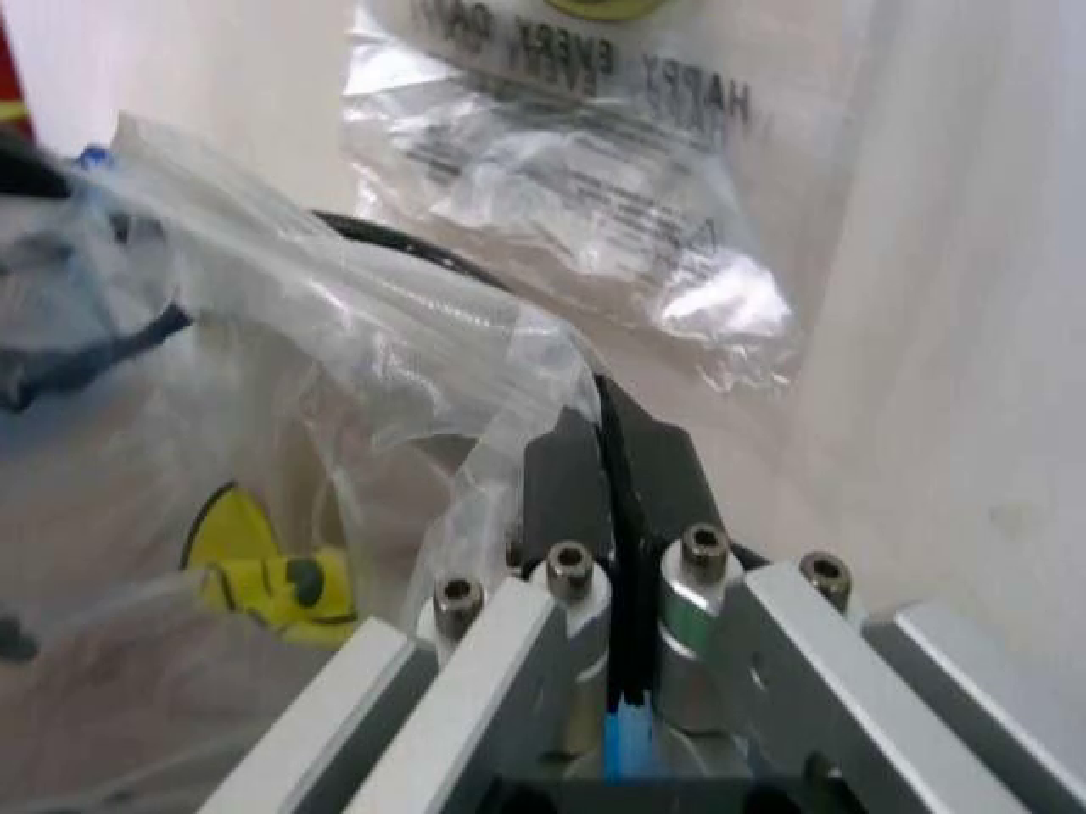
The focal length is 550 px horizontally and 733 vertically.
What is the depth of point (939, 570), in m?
0.400
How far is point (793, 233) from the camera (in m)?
0.309
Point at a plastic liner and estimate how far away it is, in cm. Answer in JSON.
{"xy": [650, 165], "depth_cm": 34.8}
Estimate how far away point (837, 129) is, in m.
0.280
